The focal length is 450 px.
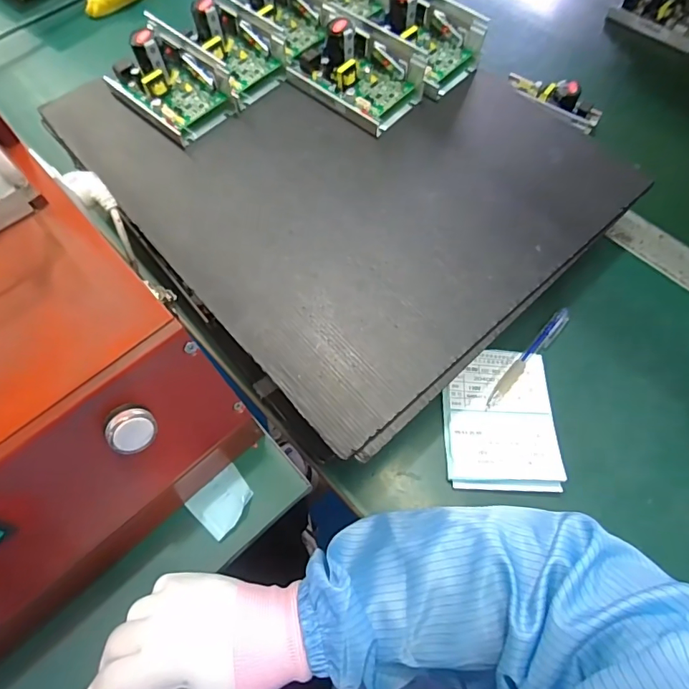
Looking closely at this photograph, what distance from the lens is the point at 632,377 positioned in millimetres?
425

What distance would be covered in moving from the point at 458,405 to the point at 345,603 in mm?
196

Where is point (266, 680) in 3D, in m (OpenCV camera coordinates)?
(-0.051, 0.218, 0.295)

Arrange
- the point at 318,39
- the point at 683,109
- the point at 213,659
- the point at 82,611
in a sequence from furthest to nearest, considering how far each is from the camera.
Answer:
the point at 683,109 > the point at 318,39 > the point at 82,611 > the point at 213,659

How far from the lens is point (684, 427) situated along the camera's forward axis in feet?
1.338

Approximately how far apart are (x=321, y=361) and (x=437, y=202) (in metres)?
0.194

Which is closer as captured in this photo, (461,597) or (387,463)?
(461,597)

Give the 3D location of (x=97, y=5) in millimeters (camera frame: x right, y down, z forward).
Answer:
(-357, -491, 655)

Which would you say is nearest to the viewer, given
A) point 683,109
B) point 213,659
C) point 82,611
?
point 213,659

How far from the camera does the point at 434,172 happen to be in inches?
17.47

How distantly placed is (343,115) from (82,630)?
1.680 feet

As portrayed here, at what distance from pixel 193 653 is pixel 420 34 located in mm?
602

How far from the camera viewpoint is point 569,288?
0.466 metres

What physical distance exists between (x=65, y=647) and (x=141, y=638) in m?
0.093

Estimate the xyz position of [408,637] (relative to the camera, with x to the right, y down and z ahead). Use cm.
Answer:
(4.2, 19.4, 29.9)

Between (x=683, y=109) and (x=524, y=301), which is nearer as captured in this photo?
(x=524, y=301)

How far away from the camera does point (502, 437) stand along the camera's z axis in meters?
0.400

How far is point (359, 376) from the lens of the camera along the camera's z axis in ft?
1.179

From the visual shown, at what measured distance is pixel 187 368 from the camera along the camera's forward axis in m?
0.295

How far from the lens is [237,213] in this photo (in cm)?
42.5

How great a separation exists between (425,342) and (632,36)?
0.628m

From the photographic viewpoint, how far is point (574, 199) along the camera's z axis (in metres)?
0.421

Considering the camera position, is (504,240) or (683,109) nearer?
(504,240)
